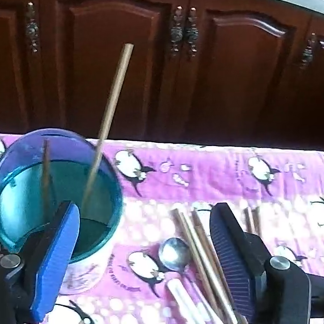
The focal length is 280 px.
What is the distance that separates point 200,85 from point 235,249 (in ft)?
2.596

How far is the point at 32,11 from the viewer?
0.603 meters

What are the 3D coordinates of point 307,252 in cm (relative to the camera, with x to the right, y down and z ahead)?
(20.9, 13.1, 34.9)

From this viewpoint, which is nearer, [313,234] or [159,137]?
[313,234]

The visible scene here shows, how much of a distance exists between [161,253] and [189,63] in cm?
60.4

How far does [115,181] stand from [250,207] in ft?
0.751

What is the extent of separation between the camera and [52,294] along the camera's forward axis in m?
0.081

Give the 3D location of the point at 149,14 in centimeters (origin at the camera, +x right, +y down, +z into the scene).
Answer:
(-3.0, -38.6, 66.4)

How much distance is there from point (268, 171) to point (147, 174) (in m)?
0.181

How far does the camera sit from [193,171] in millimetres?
387

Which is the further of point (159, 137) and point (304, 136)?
point (304, 136)

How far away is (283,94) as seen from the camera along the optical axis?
883mm

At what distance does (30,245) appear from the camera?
0.290ft

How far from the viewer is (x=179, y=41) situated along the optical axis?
28.55 inches

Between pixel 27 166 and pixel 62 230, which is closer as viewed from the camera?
pixel 62 230

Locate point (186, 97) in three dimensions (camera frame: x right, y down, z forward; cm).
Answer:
(7.7, -19.8, 85.8)

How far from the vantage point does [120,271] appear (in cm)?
30.5

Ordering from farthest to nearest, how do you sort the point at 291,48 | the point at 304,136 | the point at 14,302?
the point at 304,136 > the point at 291,48 > the point at 14,302

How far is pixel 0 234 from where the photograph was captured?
0.636 feet

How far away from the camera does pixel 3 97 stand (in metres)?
0.770

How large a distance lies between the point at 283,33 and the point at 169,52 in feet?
1.192

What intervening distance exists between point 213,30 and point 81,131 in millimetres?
524

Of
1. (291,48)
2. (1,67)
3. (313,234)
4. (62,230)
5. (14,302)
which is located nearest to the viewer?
(14,302)
